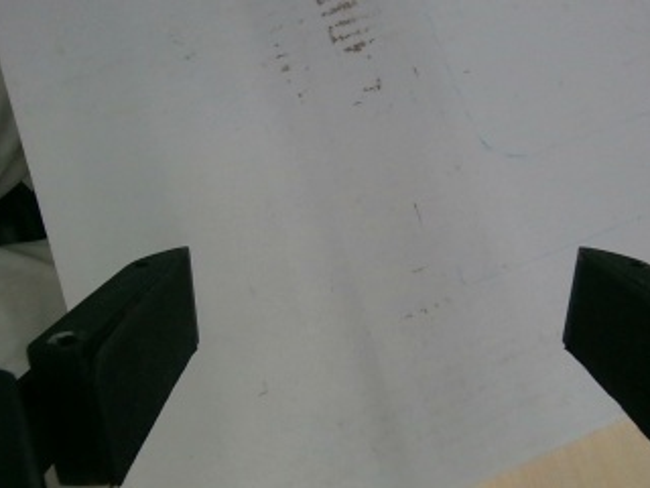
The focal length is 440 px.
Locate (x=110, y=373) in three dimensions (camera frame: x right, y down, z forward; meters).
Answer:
(-0.032, 0.019, 0.066)

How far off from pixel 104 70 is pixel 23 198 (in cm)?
32.9

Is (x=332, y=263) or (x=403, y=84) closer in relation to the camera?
(x=332, y=263)

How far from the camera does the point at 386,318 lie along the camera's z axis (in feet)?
0.96

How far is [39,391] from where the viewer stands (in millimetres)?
64

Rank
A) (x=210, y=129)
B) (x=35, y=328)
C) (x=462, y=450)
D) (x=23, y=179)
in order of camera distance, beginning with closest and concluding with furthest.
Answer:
(x=462, y=450)
(x=210, y=129)
(x=35, y=328)
(x=23, y=179)

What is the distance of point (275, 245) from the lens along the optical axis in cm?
29.7

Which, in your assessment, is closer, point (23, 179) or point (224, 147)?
point (224, 147)

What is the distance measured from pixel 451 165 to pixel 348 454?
0.679ft

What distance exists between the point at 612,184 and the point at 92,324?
356mm

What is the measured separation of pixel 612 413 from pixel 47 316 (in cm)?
47.3

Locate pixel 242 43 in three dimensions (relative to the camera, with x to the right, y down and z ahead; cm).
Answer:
(-5.9, -14.3, 31.7)

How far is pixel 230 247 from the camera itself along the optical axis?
296 mm

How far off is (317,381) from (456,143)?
0.19 metres

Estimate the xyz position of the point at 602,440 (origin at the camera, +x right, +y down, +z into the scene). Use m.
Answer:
(0.189, 0.134, 0.292)

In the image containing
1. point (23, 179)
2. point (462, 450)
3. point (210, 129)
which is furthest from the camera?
point (23, 179)

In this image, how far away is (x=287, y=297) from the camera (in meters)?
0.29

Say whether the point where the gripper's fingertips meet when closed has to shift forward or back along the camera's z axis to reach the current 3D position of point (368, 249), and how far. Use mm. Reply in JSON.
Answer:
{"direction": "forward", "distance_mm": 188}

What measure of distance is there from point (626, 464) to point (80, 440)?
35.3 centimetres

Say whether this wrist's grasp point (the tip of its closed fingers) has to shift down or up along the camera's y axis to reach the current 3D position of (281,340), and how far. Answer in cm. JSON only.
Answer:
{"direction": "down", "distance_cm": 5.6}

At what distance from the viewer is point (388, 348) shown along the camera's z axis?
0.955 feet

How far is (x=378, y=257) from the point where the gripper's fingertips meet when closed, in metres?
0.19

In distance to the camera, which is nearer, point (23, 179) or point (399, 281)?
point (399, 281)

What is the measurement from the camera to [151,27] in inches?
12.42

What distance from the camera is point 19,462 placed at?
0.05m

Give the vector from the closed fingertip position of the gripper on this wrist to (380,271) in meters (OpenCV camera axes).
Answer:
(0.025, 0.012, 0.187)

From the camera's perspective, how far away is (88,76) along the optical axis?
0.31 meters
